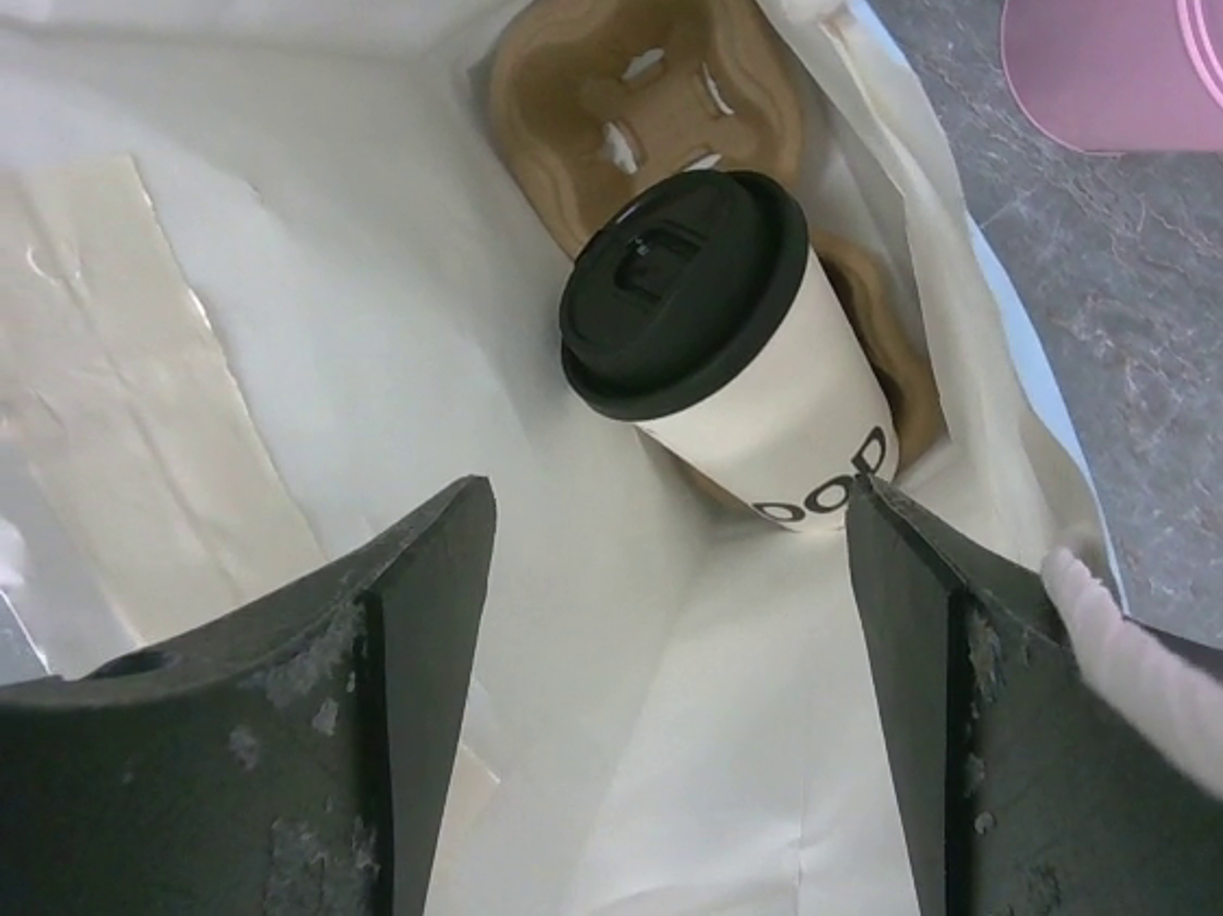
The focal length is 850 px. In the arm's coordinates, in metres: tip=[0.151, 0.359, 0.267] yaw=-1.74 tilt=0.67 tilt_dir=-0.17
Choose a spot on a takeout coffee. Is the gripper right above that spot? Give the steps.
Takeout coffee: at (708, 338)
Where the gripper would land: (685, 396)
Gap right in the picture ≈ 0.007 m
Gap up in the picture ≈ 0.017 m
Picture right, in the arm's axes = (cos(yaw), sin(yaw)) = (cos(-1.74), sin(-1.74)) = (-0.168, -0.986)
Picture up, in the arm's axes = (-sin(yaw), cos(yaw)) = (0.986, -0.168)
Move = gap right * picture right + gap up * picture up = 0.007 * (-0.168, -0.986) + 0.017 * (0.986, -0.168) = (0.016, -0.010) m
New position = tip + move = (0.151, 0.359) + (0.016, -0.010) = (0.167, 0.349) m
Length of the move = sqrt(0.016^2 + (-0.010)^2) = 0.019 m
Lined up (within 0.02 m)? 0.019 < 0.02, so yes
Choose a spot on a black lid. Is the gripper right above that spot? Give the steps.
Black lid: at (703, 279)
Where the gripper would land: (685, 396)
Gap right in the picture ≈ 0.006 m
Gap up in the picture ≈ 0.035 m
Picture right, in the arm's axes = (cos(yaw), sin(yaw)) = (cos(-1.74), sin(-1.74)) = (-0.168, -0.986)
Picture up, in the arm's axes = (-sin(yaw), cos(yaw)) = (0.986, -0.168)
Move = gap right * picture right + gap up * picture up = 0.006 * (-0.168, -0.986) + 0.035 * (0.986, -0.168) = (0.034, -0.012) m
New position = tip + move = (0.151, 0.359) + (0.034, -0.012) = (0.185, 0.347) m
Length of the move = sqrt(0.034^2 + (-0.012)^2) = 0.036 m
Lined up (within 0.02 m)? 0.036 >= 0.02, so no
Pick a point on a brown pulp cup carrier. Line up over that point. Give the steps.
Brown pulp cup carrier: at (597, 122)
Where the gripper would land: (685, 396)
Gap right in the picture ≈ -0.035 m
Gap up in the picture ≈ 0.091 m
Picture right, in the arm's axes = (cos(yaw), sin(yaw)) = (cos(-1.74), sin(-1.74)) = (-0.168, -0.986)
Picture up, in the arm's axes = (-sin(yaw), cos(yaw)) = (0.986, -0.168)
Move = gap right * picture right + gap up * picture up = -0.035 * (-0.168, -0.986) + 0.091 * (0.986, -0.168) = (0.096, 0.019) m
New position = tip + move = (0.151, 0.359) + (0.096, 0.019) = (0.247, 0.378) m
Length of the move = sqrt(0.096^2 + 0.019^2) = 0.098 m
Lined up before moving (within 0.02 m)? 0.098 >= 0.02, so no
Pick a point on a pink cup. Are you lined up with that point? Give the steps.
Pink cup: at (1123, 55)
Where the gripper would land: (685, 396)
Gap right in the picture ≈ 0.144 m
Gap up in the picture ≈ 0.105 m
Picture right, in the arm's axes = (cos(yaw), sin(yaw)) = (cos(-1.74), sin(-1.74)) = (-0.168, -0.986)
Picture up, in the arm's axes = (-sin(yaw), cos(yaw)) = (0.986, -0.168)
Move = gap right * picture right + gap up * picture up = 0.144 * (-0.168, -0.986) + 0.105 * (0.986, -0.168) = (0.079, -0.160) m
New position = tip + move = (0.151, 0.359) + (0.079, -0.160) = (0.230, 0.199) m
Length of the move = sqrt(0.079^2 + (-0.160)^2) = 0.178 m
Lined up (within 0.02 m)? 0.178 >= 0.02, so no
